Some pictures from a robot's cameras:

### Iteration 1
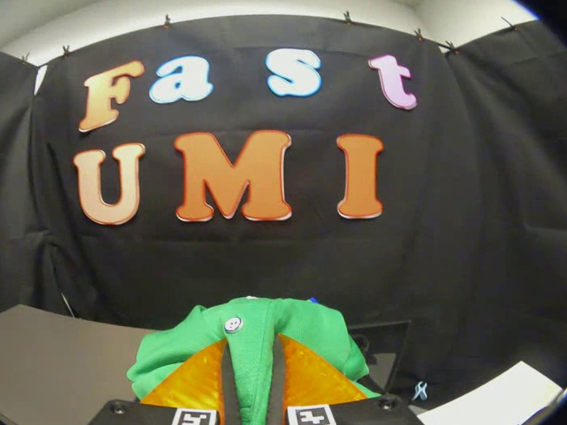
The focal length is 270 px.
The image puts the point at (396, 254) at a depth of 0.928 metres.
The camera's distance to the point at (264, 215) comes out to 0.887 metres.

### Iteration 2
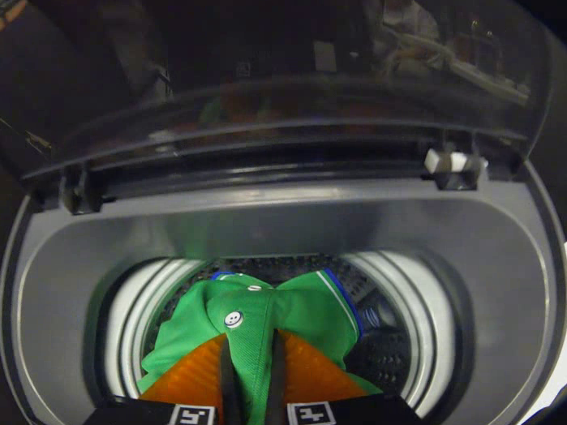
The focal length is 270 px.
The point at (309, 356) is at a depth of 0.109 metres.
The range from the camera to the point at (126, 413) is 0.049 metres.
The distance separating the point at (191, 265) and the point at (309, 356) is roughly 0.161 metres.
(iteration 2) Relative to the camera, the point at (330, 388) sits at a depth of 0.082 metres.

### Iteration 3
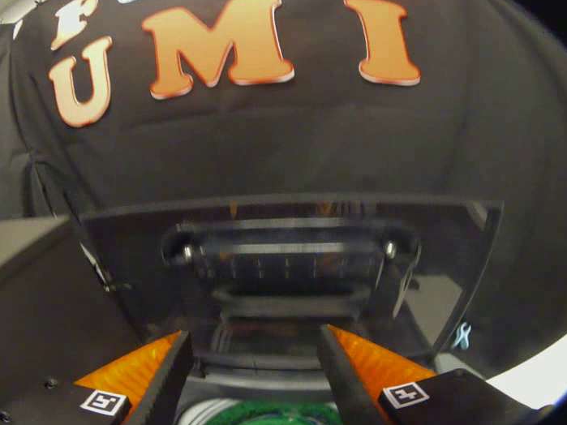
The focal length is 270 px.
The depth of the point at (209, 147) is 0.681 metres.
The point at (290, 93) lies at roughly 0.596 metres from the camera.
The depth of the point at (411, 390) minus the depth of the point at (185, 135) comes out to -0.603 metres.
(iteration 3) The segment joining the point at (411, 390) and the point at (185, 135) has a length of 0.751 metres.

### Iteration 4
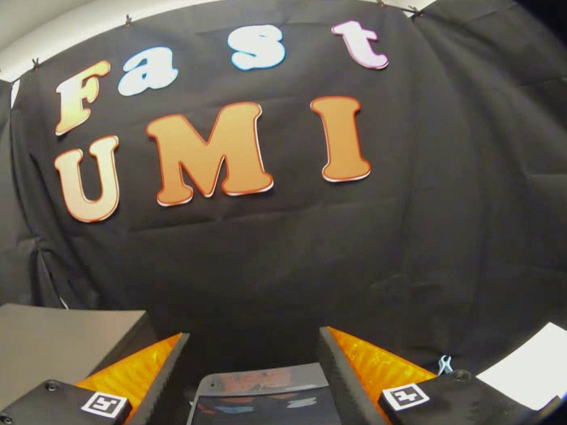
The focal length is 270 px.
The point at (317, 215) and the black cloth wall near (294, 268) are 0.220 metres apart.
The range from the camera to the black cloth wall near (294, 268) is 0.879 metres.
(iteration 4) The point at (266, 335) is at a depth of 0.916 metres.

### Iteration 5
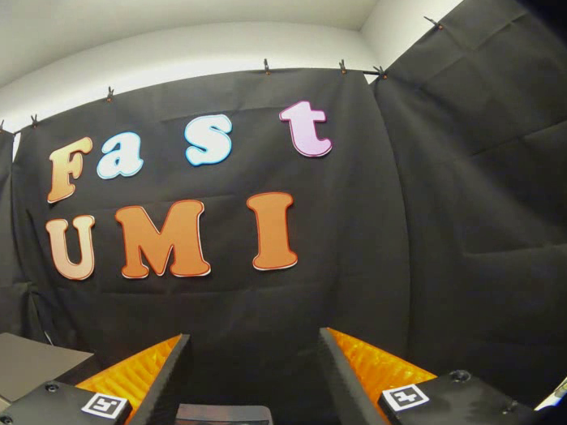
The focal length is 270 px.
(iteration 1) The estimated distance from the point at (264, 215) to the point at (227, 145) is 0.301 metres.
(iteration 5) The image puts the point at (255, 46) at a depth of 1.342 metres.
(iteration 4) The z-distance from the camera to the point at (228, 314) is 0.901 metres.
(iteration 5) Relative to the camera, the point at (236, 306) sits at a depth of 0.973 metres.
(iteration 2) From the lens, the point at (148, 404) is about 0.058 metres away.
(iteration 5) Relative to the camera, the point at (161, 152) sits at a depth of 1.059 metres.
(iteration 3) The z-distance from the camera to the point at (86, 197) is 0.840 metres.
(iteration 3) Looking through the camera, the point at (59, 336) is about 0.163 metres away.
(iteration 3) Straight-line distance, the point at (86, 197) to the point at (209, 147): 0.610 metres.
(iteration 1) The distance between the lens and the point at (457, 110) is 0.951 metres.
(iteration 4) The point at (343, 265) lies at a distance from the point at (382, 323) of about 0.347 metres.
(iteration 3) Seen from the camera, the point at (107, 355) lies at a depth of 0.222 metres.
